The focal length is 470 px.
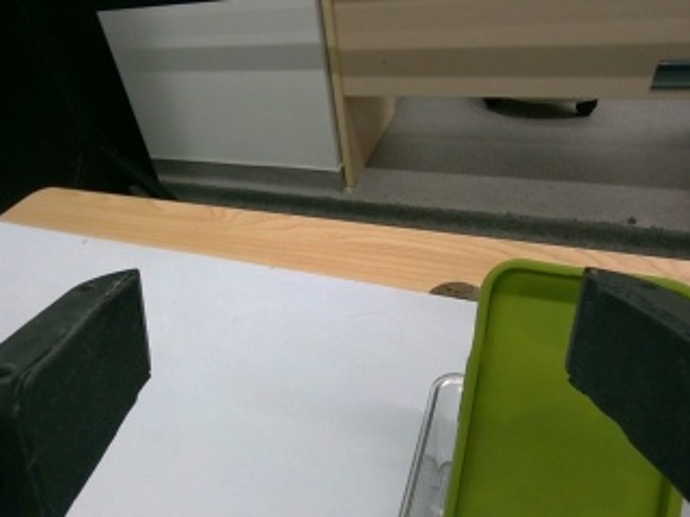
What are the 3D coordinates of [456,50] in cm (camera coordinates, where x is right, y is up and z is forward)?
(28.4, 53.7, 122.1)

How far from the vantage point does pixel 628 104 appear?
1842mm

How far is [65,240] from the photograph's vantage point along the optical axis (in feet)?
1.476

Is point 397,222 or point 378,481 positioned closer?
point 378,481

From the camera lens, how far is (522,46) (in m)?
1.165

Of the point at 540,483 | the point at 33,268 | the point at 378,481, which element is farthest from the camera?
the point at 33,268

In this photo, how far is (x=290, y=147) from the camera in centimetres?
154.6

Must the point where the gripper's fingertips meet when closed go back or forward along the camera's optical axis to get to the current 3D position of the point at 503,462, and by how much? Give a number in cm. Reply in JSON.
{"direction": "forward", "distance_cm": 7.6}

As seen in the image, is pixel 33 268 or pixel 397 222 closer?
pixel 33 268

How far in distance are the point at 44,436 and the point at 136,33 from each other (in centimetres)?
167.8

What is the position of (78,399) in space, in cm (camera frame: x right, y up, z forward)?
(-3.9, -2.1, 6.7)

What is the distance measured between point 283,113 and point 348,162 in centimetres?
26.0

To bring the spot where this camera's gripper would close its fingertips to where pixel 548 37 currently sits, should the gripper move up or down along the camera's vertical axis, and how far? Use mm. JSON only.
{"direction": "up", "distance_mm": 530}

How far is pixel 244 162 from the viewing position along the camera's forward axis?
164.7cm

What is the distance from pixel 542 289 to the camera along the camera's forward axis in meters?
0.188

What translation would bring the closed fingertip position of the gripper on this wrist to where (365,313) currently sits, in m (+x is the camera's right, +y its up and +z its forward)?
(0.012, -0.033, 0.221)

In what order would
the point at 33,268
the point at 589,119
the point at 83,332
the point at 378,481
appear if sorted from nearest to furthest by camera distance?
the point at 83,332 → the point at 378,481 → the point at 33,268 → the point at 589,119

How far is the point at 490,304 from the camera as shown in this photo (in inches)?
7.59

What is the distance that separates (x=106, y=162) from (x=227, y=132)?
0.401 m

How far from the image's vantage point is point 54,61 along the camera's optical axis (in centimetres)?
123.1

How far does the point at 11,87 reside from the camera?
1214 mm

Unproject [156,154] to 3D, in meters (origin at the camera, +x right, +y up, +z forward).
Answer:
(-0.720, 0.399, 1.740)

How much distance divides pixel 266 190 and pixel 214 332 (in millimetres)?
1365

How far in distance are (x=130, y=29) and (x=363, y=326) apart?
4.972 feet

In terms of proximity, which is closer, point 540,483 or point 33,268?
point 540,483

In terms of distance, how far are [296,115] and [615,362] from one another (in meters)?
1.463

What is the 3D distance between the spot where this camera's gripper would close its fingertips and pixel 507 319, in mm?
102
